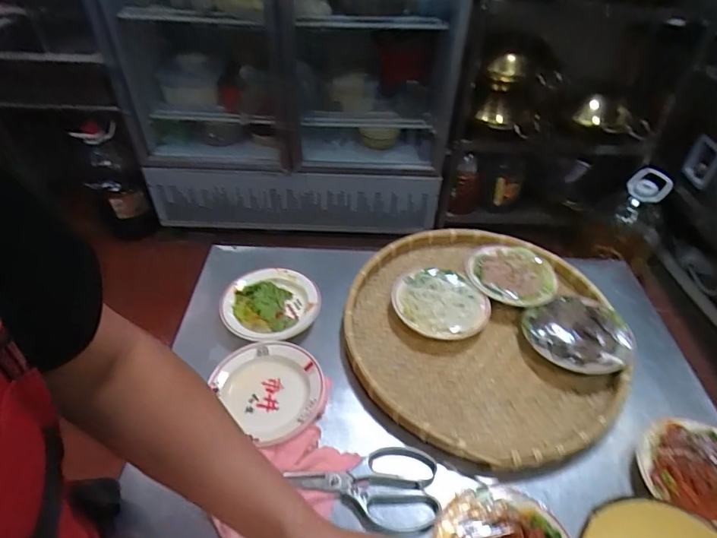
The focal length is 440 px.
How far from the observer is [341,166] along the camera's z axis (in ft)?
3.992

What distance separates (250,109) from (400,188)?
49.4 centimetres

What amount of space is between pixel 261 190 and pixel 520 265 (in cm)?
80.4

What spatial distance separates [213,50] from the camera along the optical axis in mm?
795

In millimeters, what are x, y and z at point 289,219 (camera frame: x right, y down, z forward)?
(-221, -158, 1402)

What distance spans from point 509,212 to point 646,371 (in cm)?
95.4

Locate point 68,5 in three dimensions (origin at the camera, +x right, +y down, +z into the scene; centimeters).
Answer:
(-60.2, -54.6, 91.4)

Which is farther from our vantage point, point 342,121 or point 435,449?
point 342,121

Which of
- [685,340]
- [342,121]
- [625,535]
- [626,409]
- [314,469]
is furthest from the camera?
[685,340]

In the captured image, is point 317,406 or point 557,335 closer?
point 317,406

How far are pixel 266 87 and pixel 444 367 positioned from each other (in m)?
0.691

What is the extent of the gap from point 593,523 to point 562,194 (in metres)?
1.226

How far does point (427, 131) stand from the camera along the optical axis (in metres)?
1.159

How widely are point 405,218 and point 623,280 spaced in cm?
79.0

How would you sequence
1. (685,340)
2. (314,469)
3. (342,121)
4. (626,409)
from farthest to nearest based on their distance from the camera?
(685,340), (342,121), (626,409), (314,469)

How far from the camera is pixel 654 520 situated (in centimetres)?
42.5

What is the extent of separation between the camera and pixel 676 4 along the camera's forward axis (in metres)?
1.113

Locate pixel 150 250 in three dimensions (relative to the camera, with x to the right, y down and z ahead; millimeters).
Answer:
(-628, -56, 1331)

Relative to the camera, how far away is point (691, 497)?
0.482m

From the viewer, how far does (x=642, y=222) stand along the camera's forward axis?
52.32 inches

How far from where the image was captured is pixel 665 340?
65.0cm

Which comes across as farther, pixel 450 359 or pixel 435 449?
pixel 450 359

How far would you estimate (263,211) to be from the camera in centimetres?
135.0
